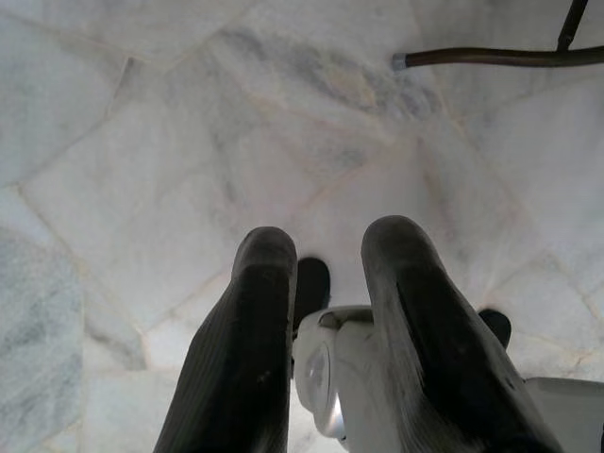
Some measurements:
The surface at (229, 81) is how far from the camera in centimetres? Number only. 63.6
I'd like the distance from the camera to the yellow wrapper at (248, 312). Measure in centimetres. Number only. not in the image
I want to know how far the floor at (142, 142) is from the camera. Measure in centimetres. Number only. 63.0
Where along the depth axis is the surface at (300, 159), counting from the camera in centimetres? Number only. 64.0
